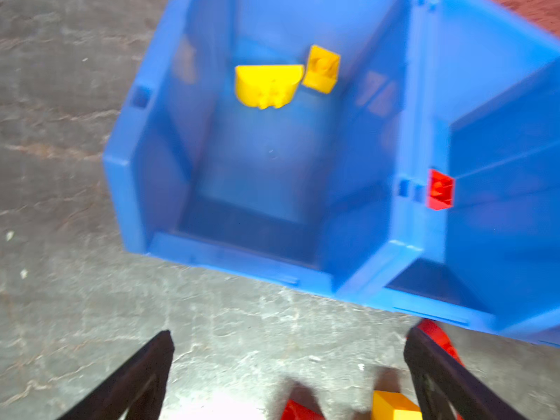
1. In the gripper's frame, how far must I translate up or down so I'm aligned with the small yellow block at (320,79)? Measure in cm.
up 8.9cm
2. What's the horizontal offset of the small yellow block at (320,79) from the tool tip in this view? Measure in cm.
right 3.6cm
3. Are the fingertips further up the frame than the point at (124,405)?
yes
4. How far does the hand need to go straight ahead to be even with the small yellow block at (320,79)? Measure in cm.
21.4cm
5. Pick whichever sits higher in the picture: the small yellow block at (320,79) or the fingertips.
the small yellow block at (320,79)
